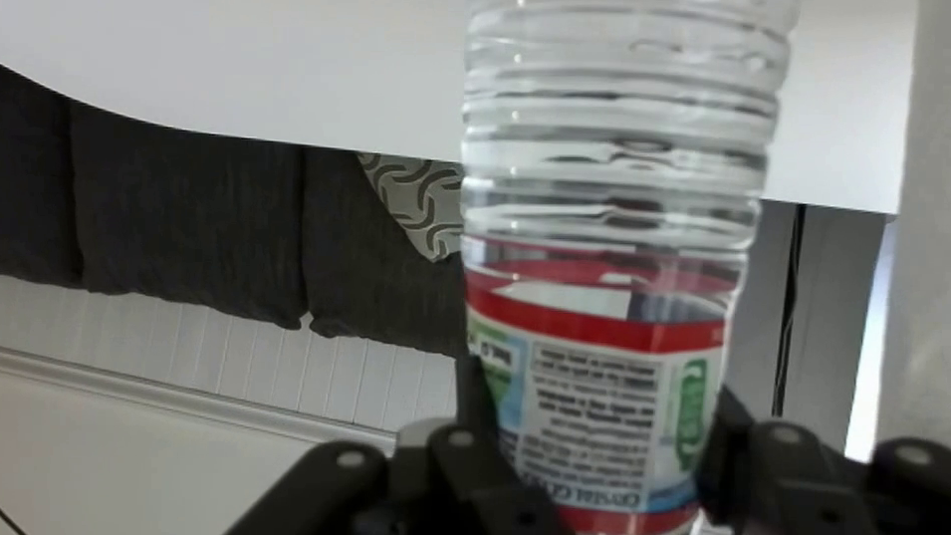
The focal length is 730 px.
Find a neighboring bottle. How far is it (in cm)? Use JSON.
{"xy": [627, 53], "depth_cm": 12.1}
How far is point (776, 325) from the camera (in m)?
1.634
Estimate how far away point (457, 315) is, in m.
1.581
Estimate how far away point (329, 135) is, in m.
0.500
